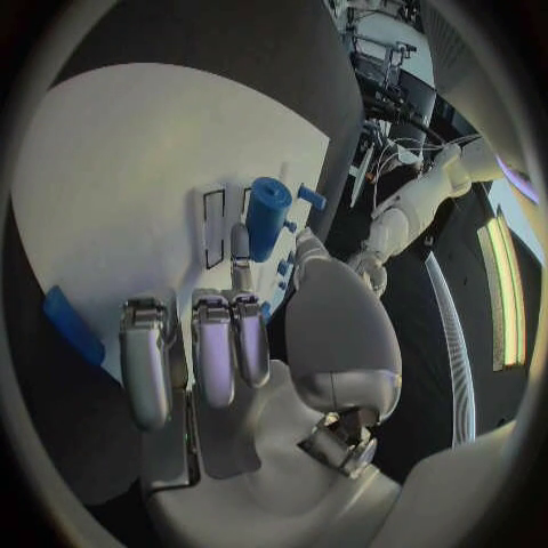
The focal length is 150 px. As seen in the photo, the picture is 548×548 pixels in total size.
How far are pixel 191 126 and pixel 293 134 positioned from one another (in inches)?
5.04

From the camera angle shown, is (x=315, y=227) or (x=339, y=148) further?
(x=315, y=227)

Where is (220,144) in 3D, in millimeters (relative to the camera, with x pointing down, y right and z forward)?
(-75, -35, 94)

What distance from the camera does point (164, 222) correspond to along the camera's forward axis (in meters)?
0.09

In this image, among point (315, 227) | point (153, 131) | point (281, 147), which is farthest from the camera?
point (315, 227)

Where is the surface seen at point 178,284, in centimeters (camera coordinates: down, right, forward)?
(0.8, -7.8, 11.8)

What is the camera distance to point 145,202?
0.228 feet

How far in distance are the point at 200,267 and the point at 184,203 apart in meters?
0.05

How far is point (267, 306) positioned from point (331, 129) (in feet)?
1.06

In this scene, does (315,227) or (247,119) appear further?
(315,227)

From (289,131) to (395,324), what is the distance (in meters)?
1.49

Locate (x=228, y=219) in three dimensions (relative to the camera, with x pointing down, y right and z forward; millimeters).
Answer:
(-35, -33, 120)

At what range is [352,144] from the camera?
0.41 m

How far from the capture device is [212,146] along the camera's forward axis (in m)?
0.09

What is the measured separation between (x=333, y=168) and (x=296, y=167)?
0.751ft

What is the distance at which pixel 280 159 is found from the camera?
0.16 metres

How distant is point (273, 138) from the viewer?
0.433 ft

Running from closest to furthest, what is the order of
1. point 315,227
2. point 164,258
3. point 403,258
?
point 164,258, point 315,227, point 403,258

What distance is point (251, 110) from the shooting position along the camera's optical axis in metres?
0.10

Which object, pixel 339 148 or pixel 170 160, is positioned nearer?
pixel 170 160

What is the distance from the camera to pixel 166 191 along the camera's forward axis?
78mm

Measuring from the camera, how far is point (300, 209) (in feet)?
0.86

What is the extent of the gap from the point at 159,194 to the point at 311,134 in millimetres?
206
